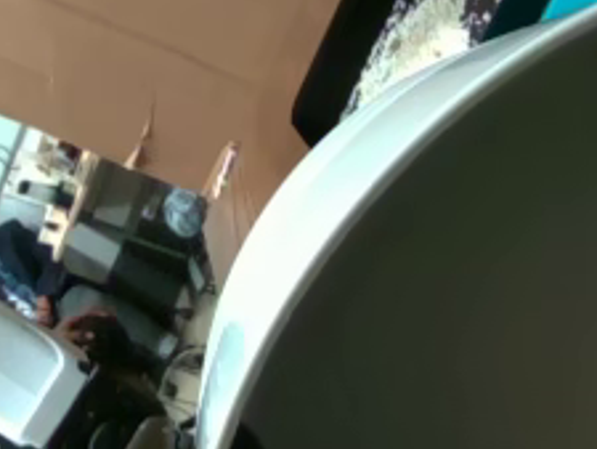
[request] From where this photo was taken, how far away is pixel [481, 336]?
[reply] 0.146 m.
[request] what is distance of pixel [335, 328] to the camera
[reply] 0.135 m.
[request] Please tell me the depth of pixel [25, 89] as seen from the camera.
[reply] 1.011 m.
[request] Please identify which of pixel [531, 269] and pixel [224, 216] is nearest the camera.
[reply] Pixel [531, 269].
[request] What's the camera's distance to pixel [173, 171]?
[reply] 1.075 m.
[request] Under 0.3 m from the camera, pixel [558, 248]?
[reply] Yep.
